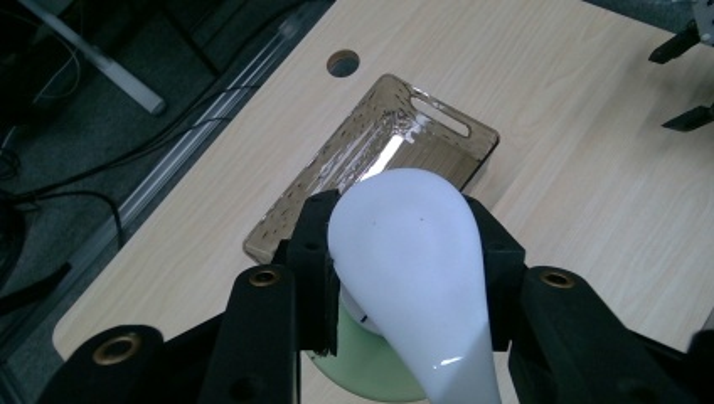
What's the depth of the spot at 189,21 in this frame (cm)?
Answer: It's 145.2 centimetres away.
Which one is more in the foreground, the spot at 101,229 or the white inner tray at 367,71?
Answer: I don't see any white inner tray in this image.
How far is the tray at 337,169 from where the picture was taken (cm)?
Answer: The depth is 47.0 centimetres.
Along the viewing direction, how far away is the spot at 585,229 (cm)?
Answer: Somewhere near 40.8 centimetres.
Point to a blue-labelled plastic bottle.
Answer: I don't see a blue-labelled plastic bottle.
